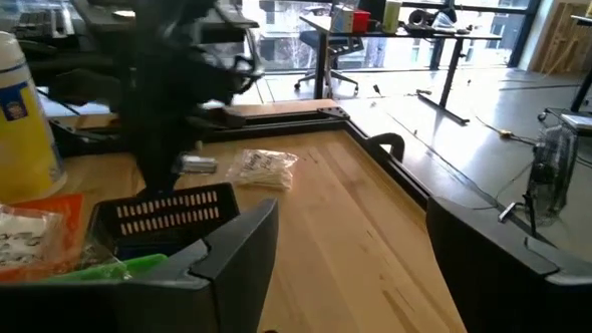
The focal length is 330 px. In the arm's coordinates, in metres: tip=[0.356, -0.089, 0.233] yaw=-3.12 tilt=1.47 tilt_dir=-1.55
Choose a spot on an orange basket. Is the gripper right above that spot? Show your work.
Orange basket: at (65, 204)
Spot straight below the gripper: below the image
Error right in the image ≈ -0.303 m
Error up in the image ≈ 0.210 m
Image right, in the arm's axes = (cos(yaw), sin(yaw)) = (cos(-3.12), sin(-3.12)) = (-1.000, -0.022)
Image up, in the arm's axes = (-sin(yaw), cos(yaw)) = (0.022, -1.000)
Move = error right × image right + error up × image up = -0.303 × (-1.000, -0.022) + 0.210 × (0.022, -1.000) = (0.308, -0.203) m
New position = tip + move = (0.356, -0.089) + (0.308, -0.203) = (0.664, -0.292) m
Length of the move = √(0.308² + (-0.203)²) = 0.369 m
Lined up (within 0.02 m)? 0.369 ≥ 0.02, so no
